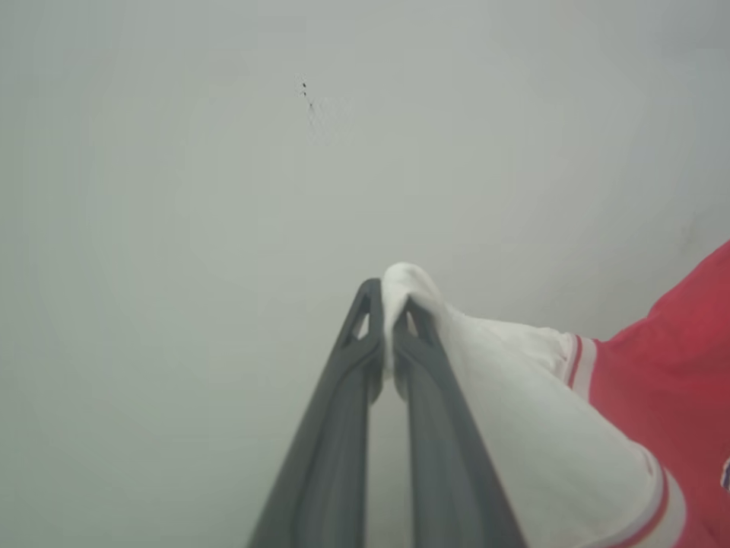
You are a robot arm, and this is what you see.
The distance from the camera to the surface at (23, 304) comes out to 47.5 centimetres.
The 3D distance between the surface at (11, 220) and the surface at (127, 270) comes to 14.1 centimetres.
The camera is separated from the surface at (222, 27) by 47.6 centimetres.
The camera is separated from the surface at (11, 220) by 46.4 centimetres.
From the viewpoint of this photo, the surface at (99, 367) is 49.6 centimetres away.
The distance from the camera to the surface at (532, 33) is 52.5 centimetres.
The camera is separated from the surface at (127, 270) by 48.7 centimetres.
